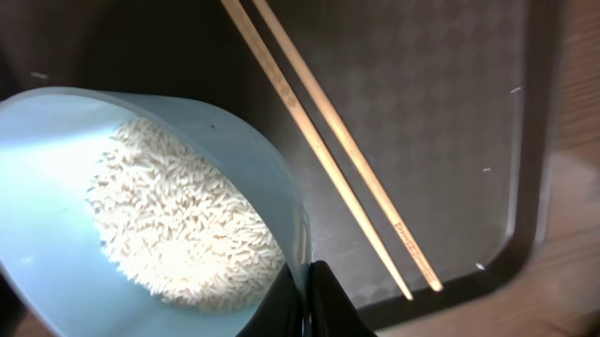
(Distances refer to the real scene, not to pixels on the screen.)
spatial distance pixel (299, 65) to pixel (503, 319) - 276 millimetres
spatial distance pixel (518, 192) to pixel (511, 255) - 50 millimetres
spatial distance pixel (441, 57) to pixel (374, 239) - 123 millimetres
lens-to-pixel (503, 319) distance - 262 millimetres
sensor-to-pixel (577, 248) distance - 253 millimetres
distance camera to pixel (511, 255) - 230 millimetres
